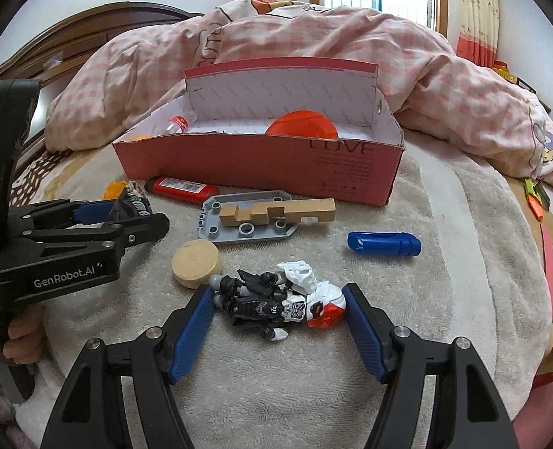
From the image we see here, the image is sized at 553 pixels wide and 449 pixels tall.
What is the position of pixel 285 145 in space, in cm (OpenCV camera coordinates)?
(0.6, -5.3, 14.5)

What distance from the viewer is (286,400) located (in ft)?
0.255

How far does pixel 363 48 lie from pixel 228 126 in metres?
0.211

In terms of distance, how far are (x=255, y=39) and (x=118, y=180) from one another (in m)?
0.259

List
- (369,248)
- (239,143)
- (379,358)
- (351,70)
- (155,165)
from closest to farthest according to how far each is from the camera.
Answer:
1. (379,358)
2. (369,248)
3. (239,143)
4. (155,165)
5. (351,70)

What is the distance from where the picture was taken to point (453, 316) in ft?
0.309

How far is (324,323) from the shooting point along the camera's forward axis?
3.80 inches

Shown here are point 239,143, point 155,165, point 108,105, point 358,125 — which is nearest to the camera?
point 239,143

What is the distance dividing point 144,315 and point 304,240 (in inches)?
4.34

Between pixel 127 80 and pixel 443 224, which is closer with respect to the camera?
pixel 443 224

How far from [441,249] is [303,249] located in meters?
0.100

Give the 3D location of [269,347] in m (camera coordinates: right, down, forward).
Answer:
(-0.003, 0.059, 0.098)

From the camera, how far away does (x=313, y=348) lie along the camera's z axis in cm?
9.6

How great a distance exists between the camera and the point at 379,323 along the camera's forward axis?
0.076 m

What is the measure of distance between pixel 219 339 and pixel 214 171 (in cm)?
12.9

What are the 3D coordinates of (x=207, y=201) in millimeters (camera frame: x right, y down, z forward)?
(-51, -17, 161)

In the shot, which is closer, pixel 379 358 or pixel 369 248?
pixel 379 358

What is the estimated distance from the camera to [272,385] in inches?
3.29

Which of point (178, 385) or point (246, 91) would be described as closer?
point (178, 385)

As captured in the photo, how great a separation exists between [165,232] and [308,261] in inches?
3.98

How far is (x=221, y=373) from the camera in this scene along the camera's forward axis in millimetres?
88

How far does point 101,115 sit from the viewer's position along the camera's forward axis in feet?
0.985

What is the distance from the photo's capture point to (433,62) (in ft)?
0.595
